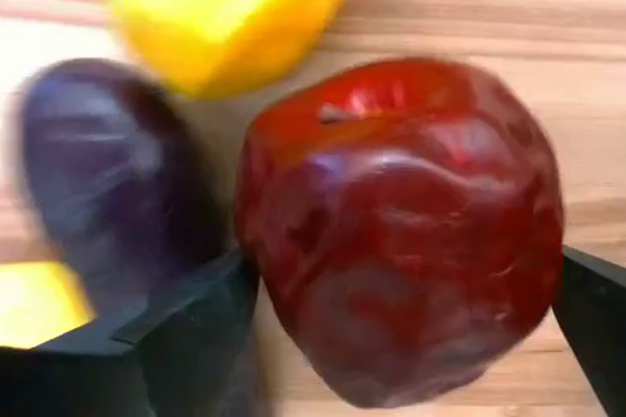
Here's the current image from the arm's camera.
For someone opposite the camera, to bring the purple eggplant closer to the red pepper seen at [401, 216], should I say move it to your right or left? Left
Because of the purple eggplant, which side of the frame is the risky lane, right or left? Left
Sweeping the red pepper seen at [401, 216] closer to the yellow lemon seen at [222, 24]: fingers go on which side of the red pepper seen at [401, 216], right or left, in the camera view? Right
Which of the yellow lemon or the red pepper seen at [401, 216] has the larger y coordinate if y increases upward in the image? The yellow lemon
